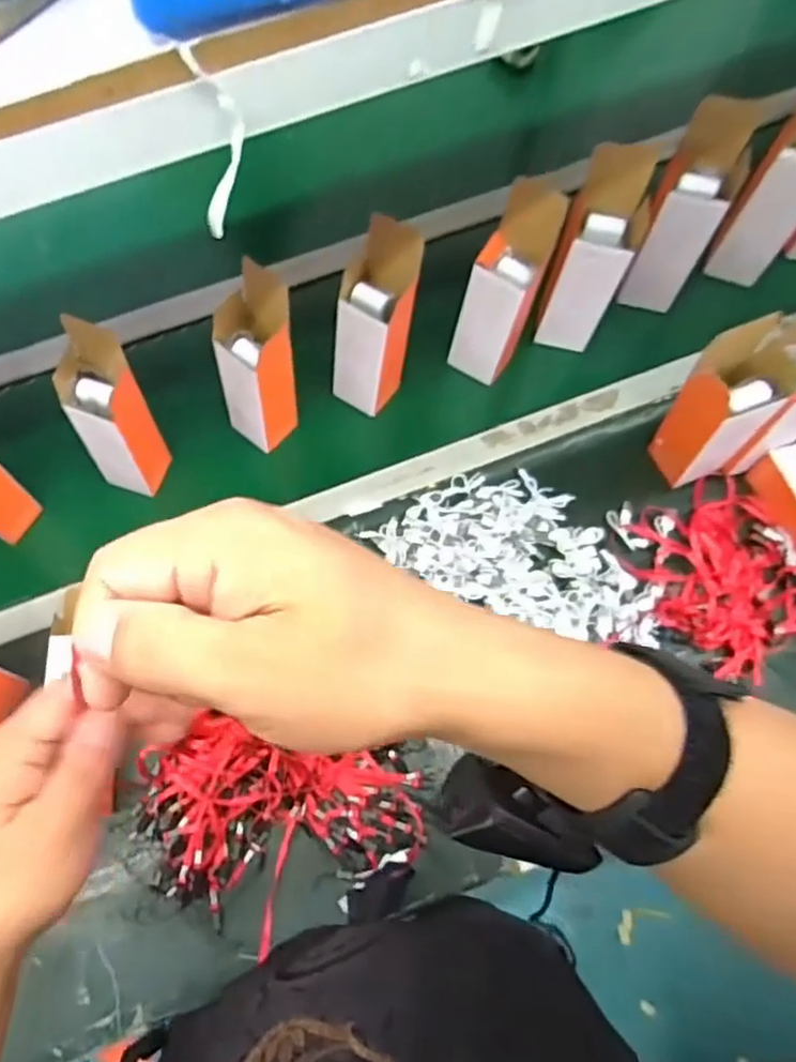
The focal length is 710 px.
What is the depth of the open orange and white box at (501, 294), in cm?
79.0
